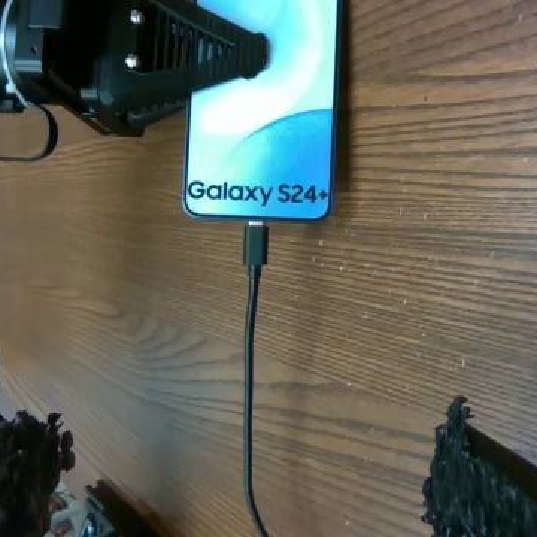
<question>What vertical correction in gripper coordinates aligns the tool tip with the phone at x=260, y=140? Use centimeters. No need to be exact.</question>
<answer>3 cm up</answer>
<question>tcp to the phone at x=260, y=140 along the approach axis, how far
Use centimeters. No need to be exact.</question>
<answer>about 17 cm</answer>
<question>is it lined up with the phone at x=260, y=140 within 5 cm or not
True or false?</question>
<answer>true</answer>
